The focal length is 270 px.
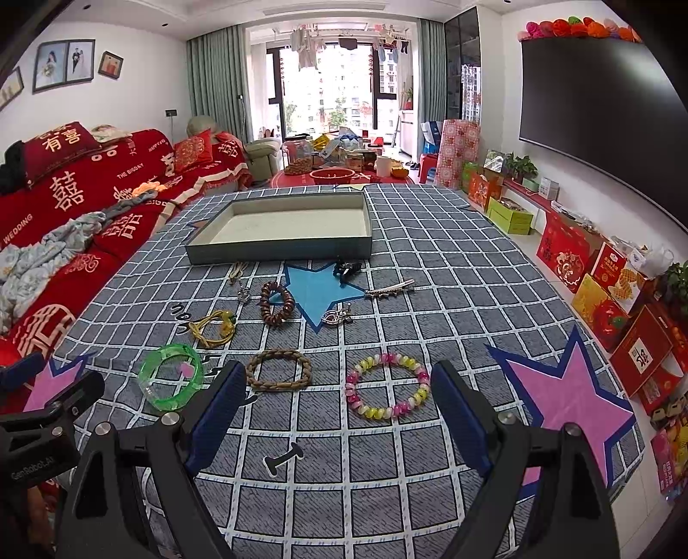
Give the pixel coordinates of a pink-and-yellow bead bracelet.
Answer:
[388,386]

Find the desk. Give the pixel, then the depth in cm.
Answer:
(430,280), 32.5 cm

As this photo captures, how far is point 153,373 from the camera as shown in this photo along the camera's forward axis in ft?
0.72

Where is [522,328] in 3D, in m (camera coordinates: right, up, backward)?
(0.215, -0.040, -0.249)

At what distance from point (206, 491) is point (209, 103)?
3.91 meters

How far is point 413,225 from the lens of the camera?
17.99 inches

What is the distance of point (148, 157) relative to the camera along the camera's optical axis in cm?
154.7

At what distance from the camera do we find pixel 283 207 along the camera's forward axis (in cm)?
52.7

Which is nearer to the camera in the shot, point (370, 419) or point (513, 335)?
point (370, 419)

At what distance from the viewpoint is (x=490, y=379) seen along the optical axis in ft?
0.67

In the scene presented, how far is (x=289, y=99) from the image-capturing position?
3.74 meters

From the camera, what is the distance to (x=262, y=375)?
22.4 centimetres

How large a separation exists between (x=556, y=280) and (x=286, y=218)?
5.365ft

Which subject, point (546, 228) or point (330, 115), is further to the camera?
point (330, 115)

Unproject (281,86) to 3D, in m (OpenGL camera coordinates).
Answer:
(-0.982, 3.687, -3.553)

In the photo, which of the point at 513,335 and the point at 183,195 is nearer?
the point at 513,335

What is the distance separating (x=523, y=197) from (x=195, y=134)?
10.312 feet

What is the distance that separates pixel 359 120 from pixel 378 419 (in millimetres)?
5100

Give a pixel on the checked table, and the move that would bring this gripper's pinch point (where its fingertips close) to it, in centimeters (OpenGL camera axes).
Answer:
(452, 275), offset (15.4, 6.1, -20.4)

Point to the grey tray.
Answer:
(284, 234)

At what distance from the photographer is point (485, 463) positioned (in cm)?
5.5
